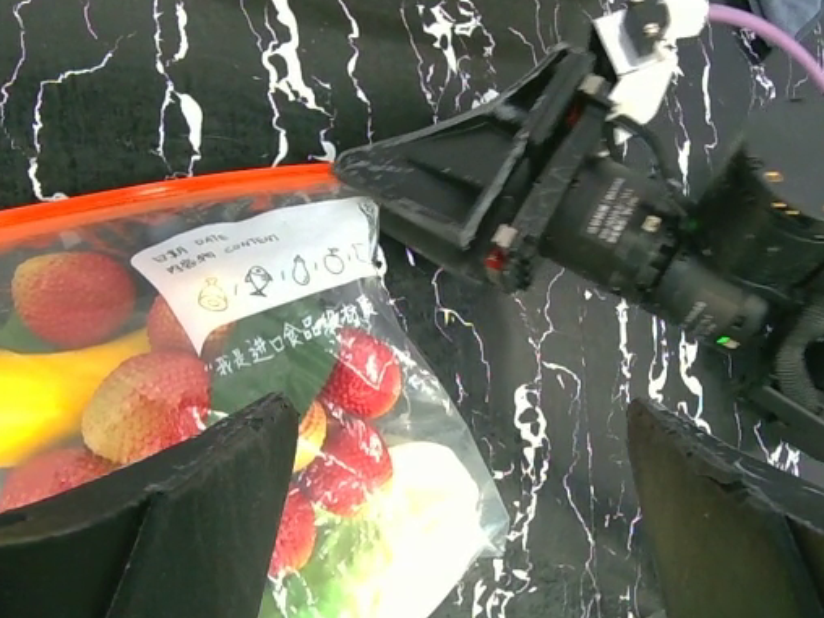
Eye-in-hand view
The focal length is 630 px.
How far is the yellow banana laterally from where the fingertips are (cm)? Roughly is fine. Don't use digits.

left: fourteen centimetres

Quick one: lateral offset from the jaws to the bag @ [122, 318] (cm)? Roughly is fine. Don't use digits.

left: twelve centimetres

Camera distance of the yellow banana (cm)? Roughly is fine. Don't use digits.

nineteen centimetres

